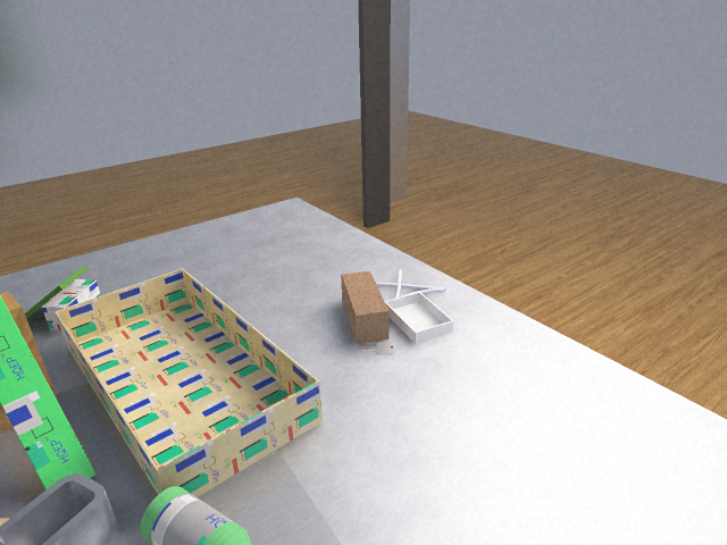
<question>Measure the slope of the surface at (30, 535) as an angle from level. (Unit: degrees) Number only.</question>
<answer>90</answer>
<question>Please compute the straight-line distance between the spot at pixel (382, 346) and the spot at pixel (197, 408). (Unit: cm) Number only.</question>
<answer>25.5</answer>
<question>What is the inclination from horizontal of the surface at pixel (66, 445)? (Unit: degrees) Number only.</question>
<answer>45</answer>
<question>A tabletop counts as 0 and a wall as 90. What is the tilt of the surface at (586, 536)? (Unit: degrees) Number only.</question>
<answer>0</answer>
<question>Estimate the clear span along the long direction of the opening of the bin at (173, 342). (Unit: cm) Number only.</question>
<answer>35.8</answer>
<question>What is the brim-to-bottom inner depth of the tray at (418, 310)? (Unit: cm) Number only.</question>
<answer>1.7</answer>
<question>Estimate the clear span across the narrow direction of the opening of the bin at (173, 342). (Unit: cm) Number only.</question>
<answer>18.0</answer>
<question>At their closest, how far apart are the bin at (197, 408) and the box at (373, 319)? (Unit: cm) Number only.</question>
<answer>12.8</answer>
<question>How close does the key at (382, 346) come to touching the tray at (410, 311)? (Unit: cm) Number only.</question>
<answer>2.7</answer>
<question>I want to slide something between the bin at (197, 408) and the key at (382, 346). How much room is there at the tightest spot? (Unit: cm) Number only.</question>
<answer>12.1</answer>
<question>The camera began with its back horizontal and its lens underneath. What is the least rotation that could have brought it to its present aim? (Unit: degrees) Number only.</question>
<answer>61</answer>
